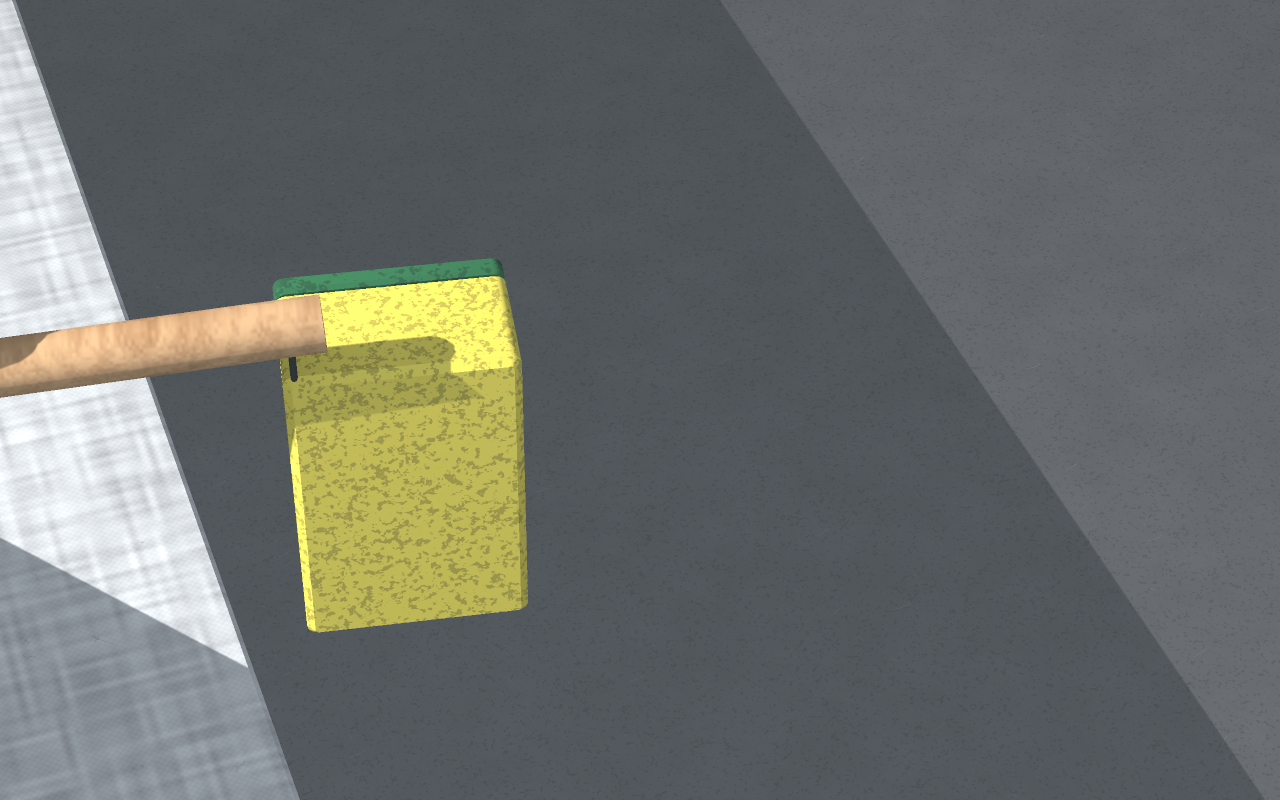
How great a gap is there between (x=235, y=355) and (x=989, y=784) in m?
1.441

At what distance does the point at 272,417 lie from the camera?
2303 millimetres

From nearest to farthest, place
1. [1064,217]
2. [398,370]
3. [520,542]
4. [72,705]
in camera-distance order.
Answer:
[398,370] → [520,542] → [72,705] → [1064,217]

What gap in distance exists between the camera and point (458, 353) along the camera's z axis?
2.196 ft

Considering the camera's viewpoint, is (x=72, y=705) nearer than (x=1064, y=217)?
Yes

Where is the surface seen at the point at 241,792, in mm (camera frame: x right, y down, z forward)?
(-148, 146, 1049)

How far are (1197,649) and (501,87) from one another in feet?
2.945

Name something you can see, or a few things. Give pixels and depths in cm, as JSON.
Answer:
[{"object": "sponge", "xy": [408, 447], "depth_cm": 68.1}]

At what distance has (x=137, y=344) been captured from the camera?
643 mm

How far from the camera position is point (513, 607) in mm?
724

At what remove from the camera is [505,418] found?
0.680 metres

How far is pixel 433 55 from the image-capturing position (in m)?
2.680

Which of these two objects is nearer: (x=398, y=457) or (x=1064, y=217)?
(x=398, y=457)

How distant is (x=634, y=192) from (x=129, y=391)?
1.340 meters

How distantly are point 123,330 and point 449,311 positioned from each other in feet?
0.265

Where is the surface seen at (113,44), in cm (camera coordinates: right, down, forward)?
(-50.2, -33.9, 269.2)

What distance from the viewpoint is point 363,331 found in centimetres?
67.5

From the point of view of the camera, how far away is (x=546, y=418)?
90.65 inches
